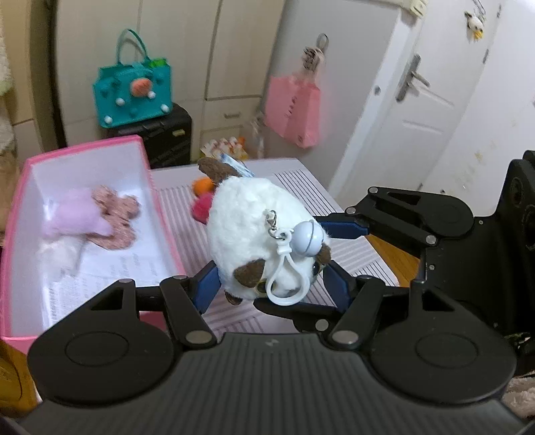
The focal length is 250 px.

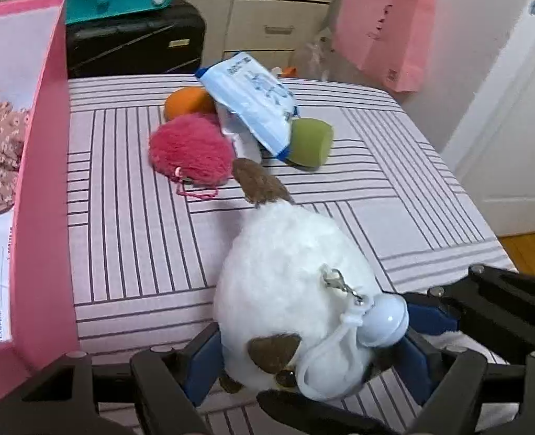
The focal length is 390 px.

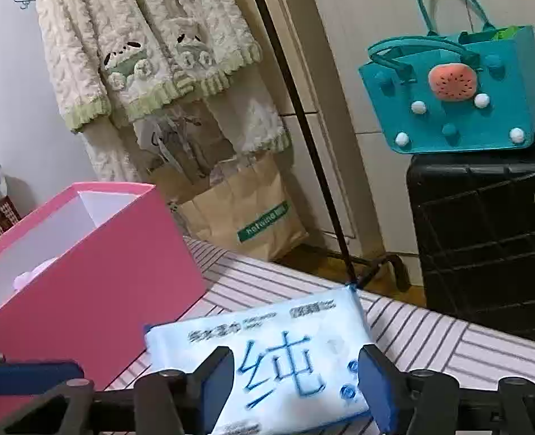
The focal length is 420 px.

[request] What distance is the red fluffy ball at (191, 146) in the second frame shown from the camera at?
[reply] roughly 0.271 m
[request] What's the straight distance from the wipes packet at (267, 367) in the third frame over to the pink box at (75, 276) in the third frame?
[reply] roughly 0.167 m
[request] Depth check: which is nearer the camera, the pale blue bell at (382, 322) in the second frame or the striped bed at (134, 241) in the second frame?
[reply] the pale blue bell
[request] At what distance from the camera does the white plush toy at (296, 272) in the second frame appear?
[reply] roughly 0.139 m
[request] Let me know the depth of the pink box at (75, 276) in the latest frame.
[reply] roughly 0.281 m
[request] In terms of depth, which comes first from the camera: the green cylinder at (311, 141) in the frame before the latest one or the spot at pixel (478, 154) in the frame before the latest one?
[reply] the green cylinder at (311, 141) in the frame before the latest one
